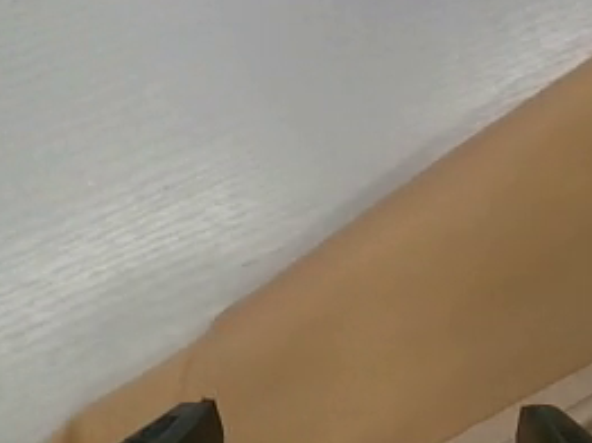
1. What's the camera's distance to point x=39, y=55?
About 0.272 metres
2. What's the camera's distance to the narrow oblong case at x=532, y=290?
About 0.237 metres
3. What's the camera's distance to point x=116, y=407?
About 0.255 metres
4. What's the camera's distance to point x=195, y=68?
About 0.270 metres
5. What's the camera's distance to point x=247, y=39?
About 0.269 metres
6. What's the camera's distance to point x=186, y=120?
About 0.269 metres
